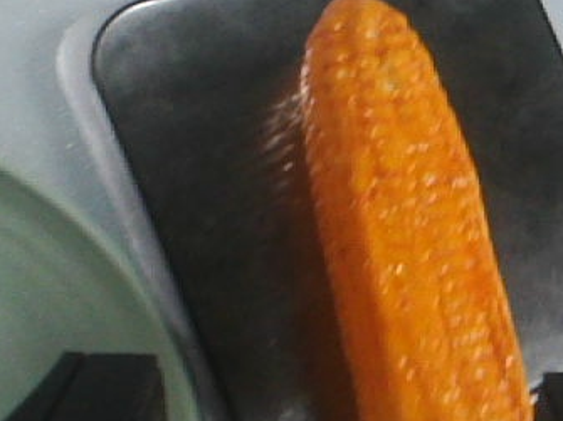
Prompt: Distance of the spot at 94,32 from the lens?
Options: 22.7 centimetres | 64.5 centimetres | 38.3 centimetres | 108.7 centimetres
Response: 22.7 centimetres

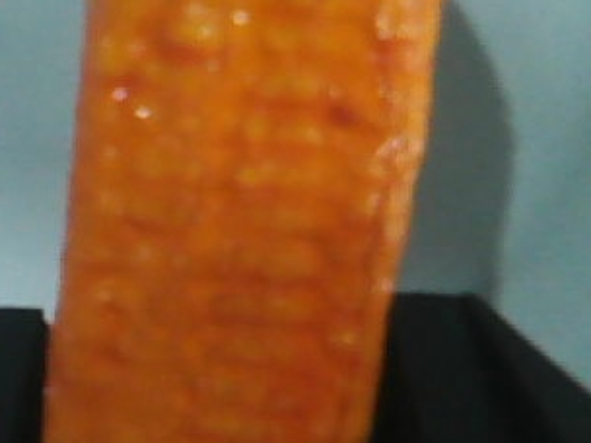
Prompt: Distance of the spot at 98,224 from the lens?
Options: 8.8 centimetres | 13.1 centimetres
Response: 8.8 centimetres

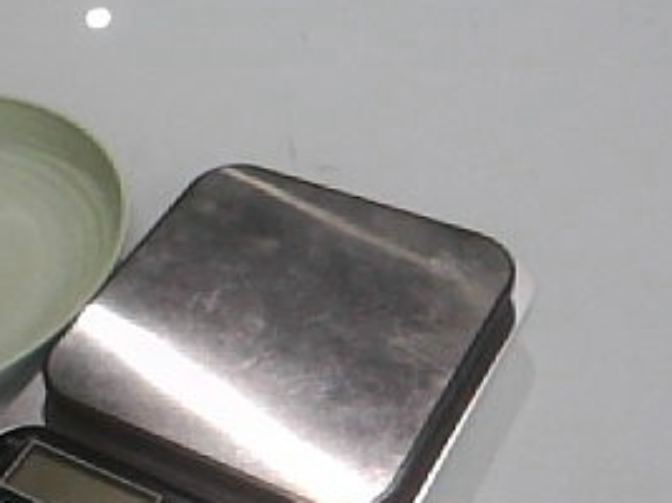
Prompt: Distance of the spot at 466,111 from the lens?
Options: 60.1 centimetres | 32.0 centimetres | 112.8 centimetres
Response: 60.1 centimetres

